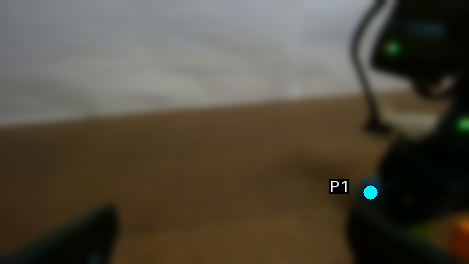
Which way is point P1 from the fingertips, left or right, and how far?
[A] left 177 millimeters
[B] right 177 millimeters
B
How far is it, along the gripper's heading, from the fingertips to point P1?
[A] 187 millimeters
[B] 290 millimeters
A
